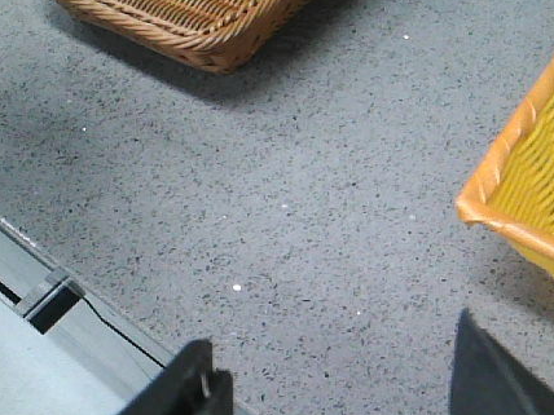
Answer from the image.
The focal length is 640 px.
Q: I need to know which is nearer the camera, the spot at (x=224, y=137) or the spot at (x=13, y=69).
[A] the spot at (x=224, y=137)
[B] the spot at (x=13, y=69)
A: A
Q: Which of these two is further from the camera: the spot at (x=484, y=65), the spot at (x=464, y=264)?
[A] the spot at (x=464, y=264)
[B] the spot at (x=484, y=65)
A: B
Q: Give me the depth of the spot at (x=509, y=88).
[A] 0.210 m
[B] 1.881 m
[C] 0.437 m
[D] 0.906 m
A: C
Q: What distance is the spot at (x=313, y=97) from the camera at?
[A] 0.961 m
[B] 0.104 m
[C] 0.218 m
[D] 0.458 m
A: D
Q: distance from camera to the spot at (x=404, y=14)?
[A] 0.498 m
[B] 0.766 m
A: A
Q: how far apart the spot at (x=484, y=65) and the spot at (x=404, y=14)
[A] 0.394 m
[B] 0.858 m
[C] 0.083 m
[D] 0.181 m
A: C
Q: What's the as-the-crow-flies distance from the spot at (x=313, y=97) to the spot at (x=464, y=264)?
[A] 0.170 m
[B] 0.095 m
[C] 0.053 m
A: A
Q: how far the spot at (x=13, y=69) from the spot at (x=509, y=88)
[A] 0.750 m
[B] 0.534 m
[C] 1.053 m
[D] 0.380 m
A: D
